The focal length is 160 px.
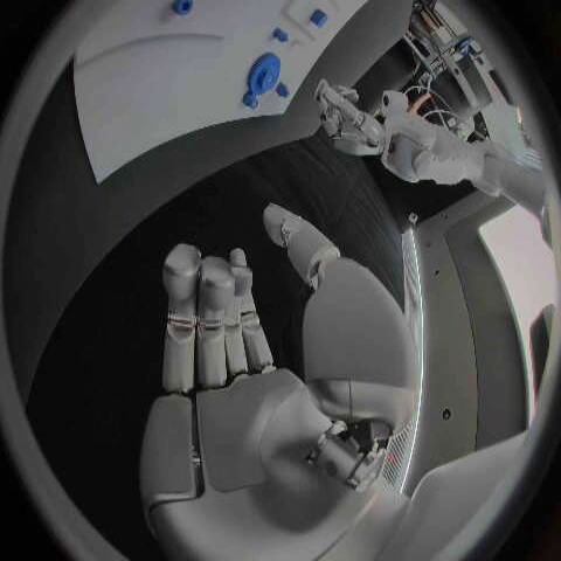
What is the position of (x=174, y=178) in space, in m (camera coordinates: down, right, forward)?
(-0.141, -0.175, 0.219)

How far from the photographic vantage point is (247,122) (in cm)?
25.9

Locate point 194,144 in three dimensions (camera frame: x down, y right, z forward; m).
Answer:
(-0.176, -0.132, 0.201)

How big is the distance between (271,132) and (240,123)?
0.543 ft

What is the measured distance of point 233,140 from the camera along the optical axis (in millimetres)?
278

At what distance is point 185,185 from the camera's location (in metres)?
0.258

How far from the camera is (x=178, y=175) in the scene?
0.222 m

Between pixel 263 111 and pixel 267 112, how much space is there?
0.053 feet

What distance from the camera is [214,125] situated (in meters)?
0.203

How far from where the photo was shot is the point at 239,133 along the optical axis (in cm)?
27.3

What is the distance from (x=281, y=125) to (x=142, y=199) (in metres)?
0.393

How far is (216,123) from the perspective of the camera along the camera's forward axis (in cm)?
19.2

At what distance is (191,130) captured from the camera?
0.535 feet

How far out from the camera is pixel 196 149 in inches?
8.41

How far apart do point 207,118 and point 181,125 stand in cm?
4.3

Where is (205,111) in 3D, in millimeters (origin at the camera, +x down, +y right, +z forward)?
(-185, -97, 156)

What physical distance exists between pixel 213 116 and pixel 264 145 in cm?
27.3
